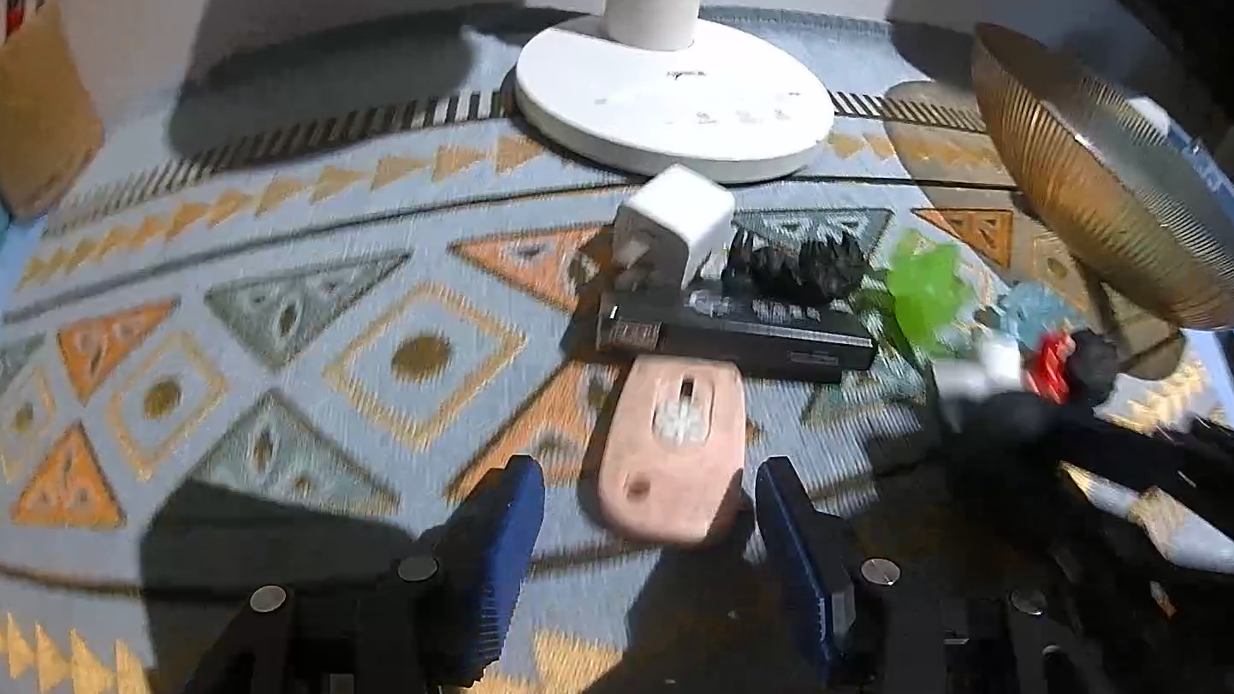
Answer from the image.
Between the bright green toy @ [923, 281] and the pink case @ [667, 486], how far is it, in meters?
~0.113 meters
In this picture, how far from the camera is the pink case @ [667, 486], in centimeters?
~11.9 centimeters
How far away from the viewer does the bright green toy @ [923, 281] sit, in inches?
~6.4 inches
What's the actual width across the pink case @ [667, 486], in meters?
~0.033 meters
